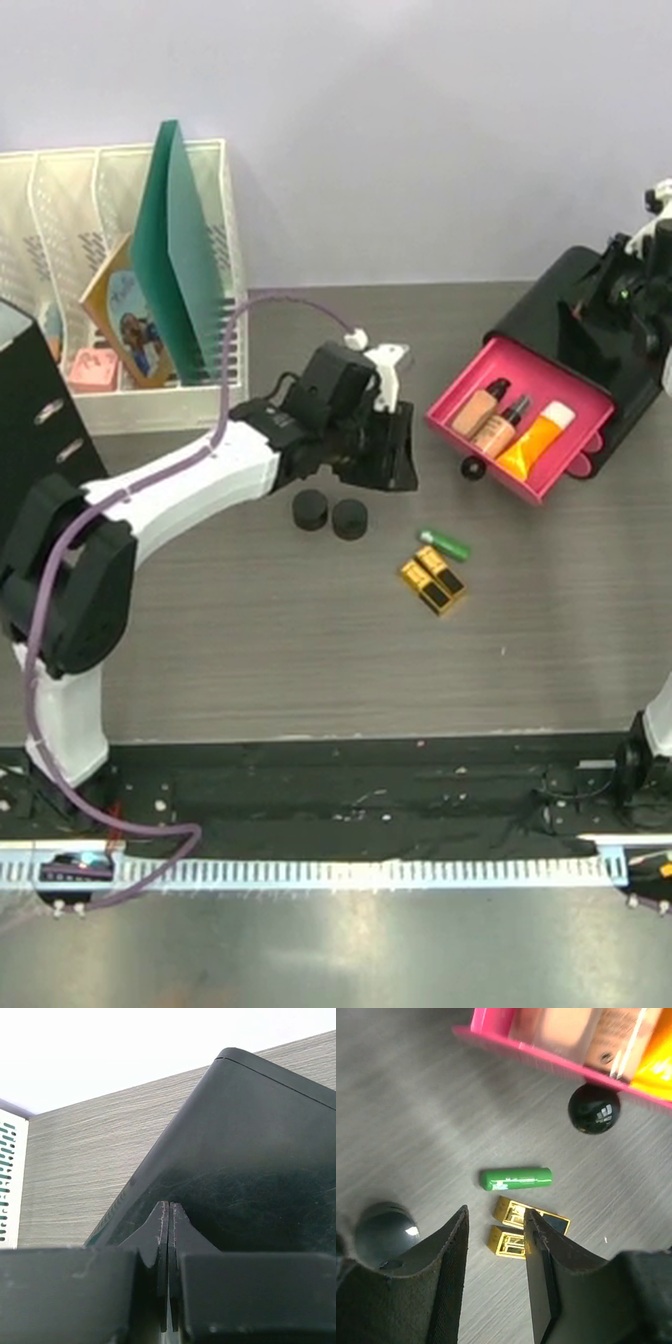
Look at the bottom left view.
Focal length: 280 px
Estimate depth: the black box @ (279, 1162).
a: 22.5 centimetres b: 13.0 centimetres
b
Given 7 centimetres, is the spot at pixel (155, 1148) nearer the camera than that?
a: Yes b: No
b
Is the spot at pixel (200, 1060) further away from the camera than the spot at pixel (66, 1194)?
a: Yes b: No
b
Estimate the camera's range to the spot at pixel (247, 1171).
a: 13.6 centimetres b: 24.4 centimetres
a
Give me the range from the camera to the spot at pixel (282, 1260).
a: 1.1 centimetres b: 3.4 centimetres c: 1.9 centimetres
b
the depth at the spot at pixel (182, 1174)?
a: 32.9 centimetres b: 15.3 centimetres c: 7.1 centimetres d: 3.3 centimetres
b
Find the depth of the spot at pixel (148, 1168).
a: 16.8 centimetres b: 33.6 centimetres c: 67.3 centimetres d: 134.6 centimetres
a
The spot at pixel (182, 1174) to the black box @ (279, 1162), how far?
a: 2.0 centimetres b: 3.2 centimetres c: 5.1 centimetres d: 8.3 centimetres
c
